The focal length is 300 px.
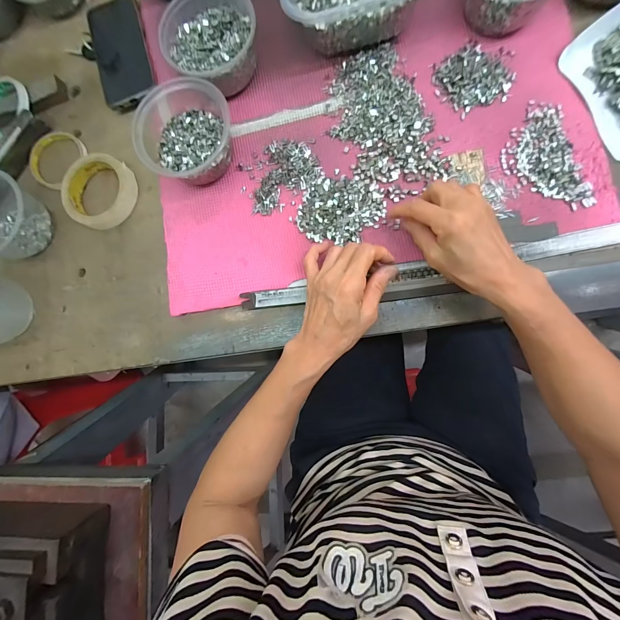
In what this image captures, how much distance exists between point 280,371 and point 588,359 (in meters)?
0.279

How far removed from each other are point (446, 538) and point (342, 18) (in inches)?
20.48

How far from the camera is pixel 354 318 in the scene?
299 millimetres

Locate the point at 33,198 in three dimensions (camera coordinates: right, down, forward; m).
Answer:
(-0.391, -0.158, 0.427)

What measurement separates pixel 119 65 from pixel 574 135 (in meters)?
0.713

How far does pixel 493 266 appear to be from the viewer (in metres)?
0.271

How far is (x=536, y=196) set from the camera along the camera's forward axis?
1.107 ft

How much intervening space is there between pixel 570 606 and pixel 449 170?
384 millimetres

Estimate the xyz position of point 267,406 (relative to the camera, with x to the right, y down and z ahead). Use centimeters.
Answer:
(-4.4, 10.0, 31.4)

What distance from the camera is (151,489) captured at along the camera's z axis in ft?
1.424

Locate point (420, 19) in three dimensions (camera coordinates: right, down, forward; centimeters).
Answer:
(13.7, -36.2, 37.6)

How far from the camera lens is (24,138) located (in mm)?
432

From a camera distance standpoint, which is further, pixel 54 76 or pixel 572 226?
pixel 54 76

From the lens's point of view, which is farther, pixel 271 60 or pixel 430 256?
pixel 271 60

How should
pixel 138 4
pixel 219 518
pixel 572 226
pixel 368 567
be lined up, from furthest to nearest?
pixel 138 4 > pixel 572 226 > pixel 219 518 > pixel 368 567

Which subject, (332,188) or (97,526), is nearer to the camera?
(332,188)

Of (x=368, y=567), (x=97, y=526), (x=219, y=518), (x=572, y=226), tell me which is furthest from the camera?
(x=97, y=526)

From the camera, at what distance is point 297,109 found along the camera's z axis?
0.389 meters

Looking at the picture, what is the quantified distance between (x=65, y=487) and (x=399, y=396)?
53.2 centimetres

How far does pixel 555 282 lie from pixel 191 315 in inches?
17.02

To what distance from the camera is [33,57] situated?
46.9 cm

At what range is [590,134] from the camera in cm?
33.9

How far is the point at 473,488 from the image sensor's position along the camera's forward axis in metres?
0.374
